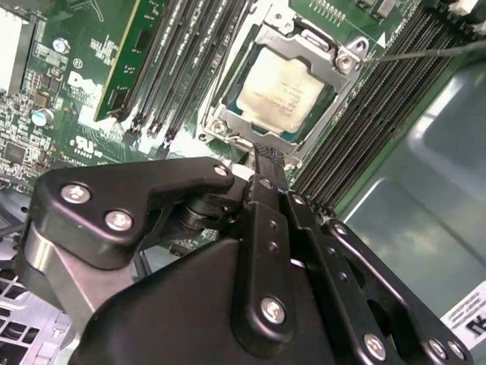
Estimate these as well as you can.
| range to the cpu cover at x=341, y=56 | 17.2 centimeters |
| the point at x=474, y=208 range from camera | 14.3 centimeters |
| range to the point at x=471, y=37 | 16.8 centimeters |
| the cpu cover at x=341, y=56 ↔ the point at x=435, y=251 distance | 11.6 centimeters |
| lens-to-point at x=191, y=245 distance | 23.4 centimeters |
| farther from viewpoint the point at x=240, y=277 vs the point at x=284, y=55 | the point at x=284, y=55 |
